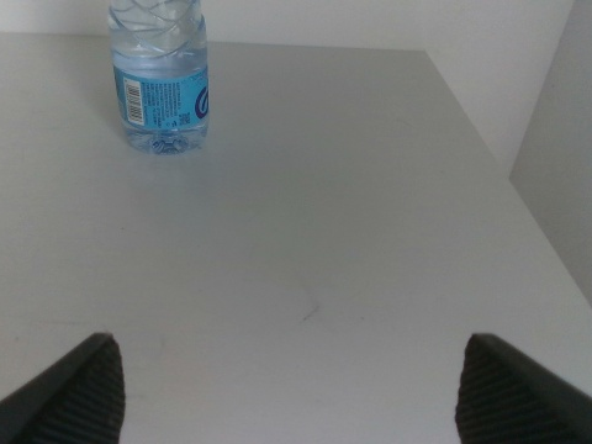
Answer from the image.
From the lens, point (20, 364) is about 26 cm away.
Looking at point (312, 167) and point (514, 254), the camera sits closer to point (514, 254).
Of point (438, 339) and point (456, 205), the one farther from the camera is point (456, 205).
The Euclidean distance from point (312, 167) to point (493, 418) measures 33 cm.
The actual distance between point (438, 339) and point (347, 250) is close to 8 cm.
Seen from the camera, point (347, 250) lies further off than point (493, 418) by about 24 cm.
